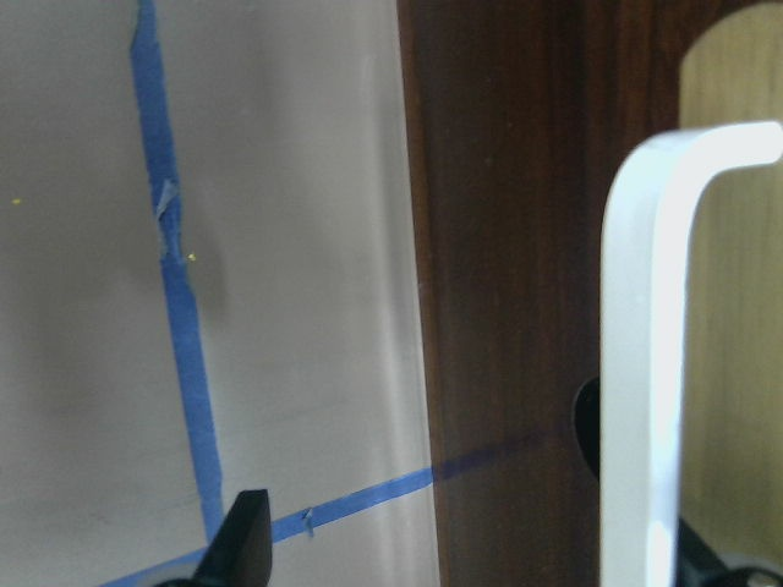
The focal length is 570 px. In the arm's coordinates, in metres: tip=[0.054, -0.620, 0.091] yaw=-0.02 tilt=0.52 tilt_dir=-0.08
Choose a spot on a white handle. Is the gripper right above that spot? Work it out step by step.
White handle: pixel (658, 184)
Going straight down, the gripper lands at: (315, 405)
Gap right in the picture ≈ 0.010 m
Gap up in the picture ≈ 0.084 m
Picture right, in the arm's axes = (cos(yaw), sin(yaw)) = (cos(-0.02), sin(-0.02)) = (1.000, -0.020)
Picture up, in the arm's axes = (-sin(yaw), cos(yaw)) = (0.020, 1.000)
Move = gap right * picture right + gap up * picture up = 0.010 * (1.000, -0.020) + 0.084 * (0.020, 1.000) = (0.012, 0.084) m
New position = tip + move = (0.054, -0.620) + (0.012, 0.084) = (0.066, -0.536) m
Distance to move = sqrt(0.012^2 + 0.084^2) = 0.085 m
Lined up (within 0.02 m)? 0.085 >= 0.02, so no
